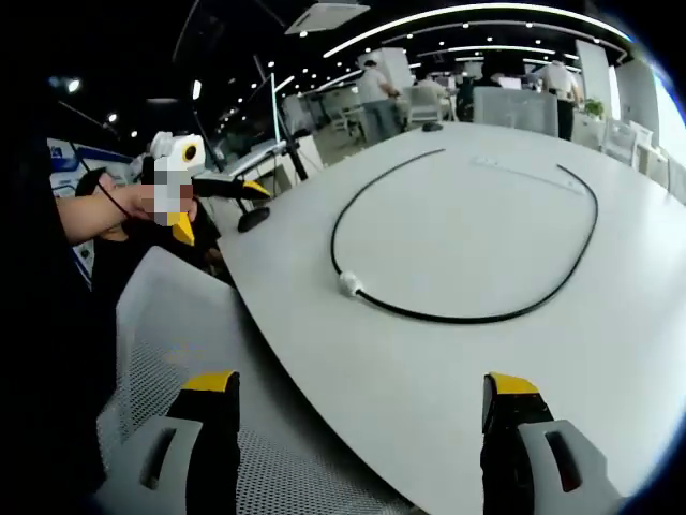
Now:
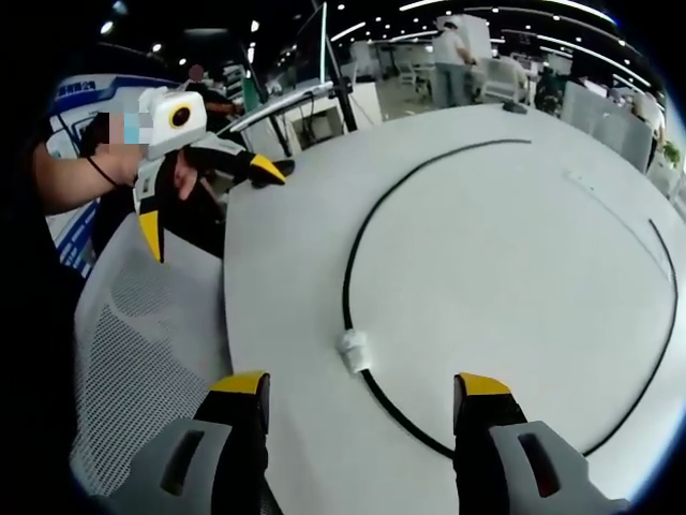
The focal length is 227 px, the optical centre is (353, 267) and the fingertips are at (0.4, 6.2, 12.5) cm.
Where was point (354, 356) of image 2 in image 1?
[349, 283]
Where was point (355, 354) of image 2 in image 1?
[349, 282]
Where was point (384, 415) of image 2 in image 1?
[382, 314]
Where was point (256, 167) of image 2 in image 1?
[249, 188]
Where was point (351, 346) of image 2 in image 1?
[346, 279]
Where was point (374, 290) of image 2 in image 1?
[350, 257]
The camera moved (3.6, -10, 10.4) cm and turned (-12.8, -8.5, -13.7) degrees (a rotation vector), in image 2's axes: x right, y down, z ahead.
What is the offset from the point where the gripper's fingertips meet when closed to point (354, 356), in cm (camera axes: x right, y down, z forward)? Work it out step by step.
Same point in image 1: (349, 283)
Lens distortion: small
Corrected for the turn = (349, 283) rotated by (12.8, 8.5, 13.7) degrees = (385, 235)
Parallax in y = 235 - 356 = -121 px
Pixels from centre = 235 - 267 = -32 px
Depth = (focal length · move down - pixels from centre · move ahead) / parallax = (227 · (-10) - (-32) · 10.4) / (-121) = (-2270 - (-332.8)) / (-121) = -1937.2 / (-121) = 16.0 cm
Right of the camera ≈ 0.1 cm
Down from the camera ≈ 6.6 cm
Offset = (right, down, depth) - fingertips = (0.1, 6.6, 16.0) - (0.4, 6.2, 12.5) = (-0.3, 0.4, 3.5) cm
Between the fingers? no
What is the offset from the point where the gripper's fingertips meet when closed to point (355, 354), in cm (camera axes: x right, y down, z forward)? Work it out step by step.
Same point in image 1: (349, 282)
Lens distortion: small
Corrected for the turn = (349, 282) rotated by (12.8, 8.5, 13.7) degrees = (385, 234)
Parallax in y = 234 - 354 = -120 px
Pixels from centre = 234 - 267 = -33 px
Depth = (focal length · move down - pixels from centre · move ahead) / parallax = (227 · (-10) - (-33) · 10.4) / (-120) = (-2270 - (-343.2)) / (-120) = -1926.8 / (-120) = 16.1 cm
Right of the camera ≈ 0.1 cm
Down from the camera ≈ 6.5 cm
Offset = (right, down, depth) - fingertips = (0.1, 6.5, 16.1) - (0.4, 6.2, 12.5) = (-0.3, 0.3, 3.6) cm
Between the fingers? no
